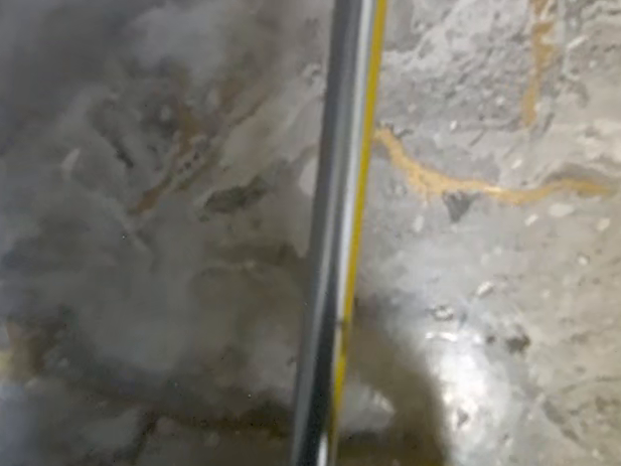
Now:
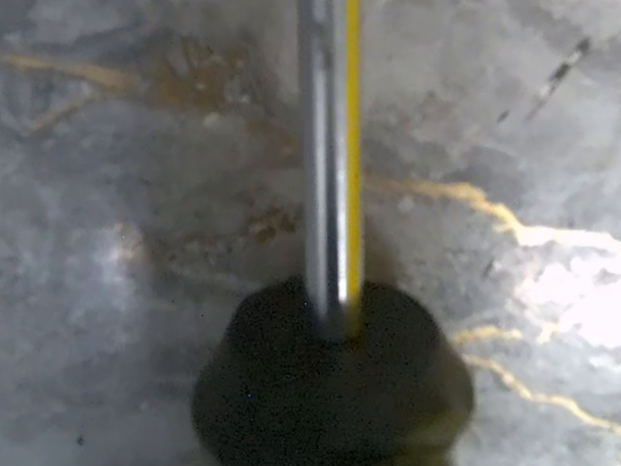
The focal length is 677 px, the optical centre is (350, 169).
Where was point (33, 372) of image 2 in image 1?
out of view
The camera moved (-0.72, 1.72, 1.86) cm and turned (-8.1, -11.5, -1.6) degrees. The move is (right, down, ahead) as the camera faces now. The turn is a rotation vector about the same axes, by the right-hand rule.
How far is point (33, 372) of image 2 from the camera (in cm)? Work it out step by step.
Match in image 1: out of view, so can't triangulate
Depth ≈ 8.8 cm
